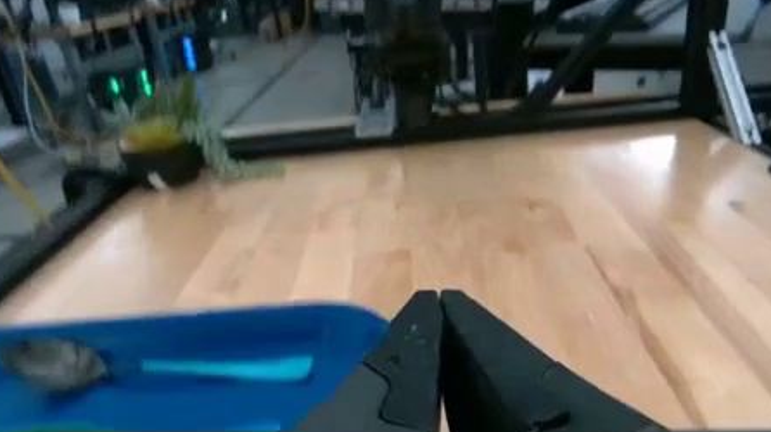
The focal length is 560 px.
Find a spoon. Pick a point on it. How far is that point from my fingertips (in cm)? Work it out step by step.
Where the fingertips would meet: pixel (447, 319), depth ~ 11.0 cm
Spoon: pixel (63, 365), depth ~ 35.3 cm
Forward = object depth - fingertip depth = 35.3 - 11.0 = 24.3 cm
Right of the fingertips ~ -22.1 cm
Down from the fingertips ~ 7.3 cm
Total distance = sqrt(forward**2 + right**2 + down**2) = sqrt(24.3**2 + (-22.1)**2 + 7.3**2) = 33.6 cm
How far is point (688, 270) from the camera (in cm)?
40.6
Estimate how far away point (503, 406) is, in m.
0.071
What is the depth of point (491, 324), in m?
0.087
